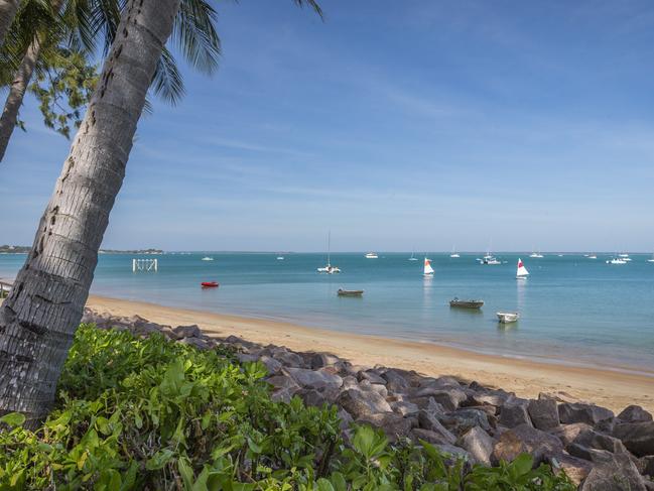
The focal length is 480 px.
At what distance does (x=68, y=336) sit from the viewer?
2408 millimetres

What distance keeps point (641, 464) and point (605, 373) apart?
10.9 metres

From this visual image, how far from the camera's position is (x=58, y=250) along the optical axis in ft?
7.76

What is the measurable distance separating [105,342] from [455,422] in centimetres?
289

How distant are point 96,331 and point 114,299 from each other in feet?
102

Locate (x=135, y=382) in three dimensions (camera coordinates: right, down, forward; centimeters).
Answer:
(-94, 67, 236)

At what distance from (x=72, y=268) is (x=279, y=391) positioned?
218 cm

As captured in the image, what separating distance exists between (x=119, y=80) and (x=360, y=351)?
11556mm

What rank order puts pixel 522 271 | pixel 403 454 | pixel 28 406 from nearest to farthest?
pixel 403 454, pixel 28 406, pixel 522 271

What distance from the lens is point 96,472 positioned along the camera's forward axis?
5.14 feet

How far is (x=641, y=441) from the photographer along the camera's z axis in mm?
3934

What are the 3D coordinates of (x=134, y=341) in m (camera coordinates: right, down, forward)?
(-1.51, 0.75, 3.78)

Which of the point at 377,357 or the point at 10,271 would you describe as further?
the point at 10,271

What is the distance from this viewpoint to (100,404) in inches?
78.0

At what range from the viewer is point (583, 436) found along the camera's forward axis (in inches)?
158

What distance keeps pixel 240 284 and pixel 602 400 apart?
46539 millimetres

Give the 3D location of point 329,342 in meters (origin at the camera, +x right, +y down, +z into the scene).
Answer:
(0.06, 3.03, 15.07)

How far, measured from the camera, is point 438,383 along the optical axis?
6598 mm

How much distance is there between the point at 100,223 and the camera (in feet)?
8.18

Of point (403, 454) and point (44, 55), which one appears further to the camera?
point (44, 55)

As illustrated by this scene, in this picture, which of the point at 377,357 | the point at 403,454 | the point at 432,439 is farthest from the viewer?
the point at 377,357

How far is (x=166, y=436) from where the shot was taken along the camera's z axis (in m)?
1.87

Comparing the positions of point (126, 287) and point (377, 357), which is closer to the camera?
point (377, 357)
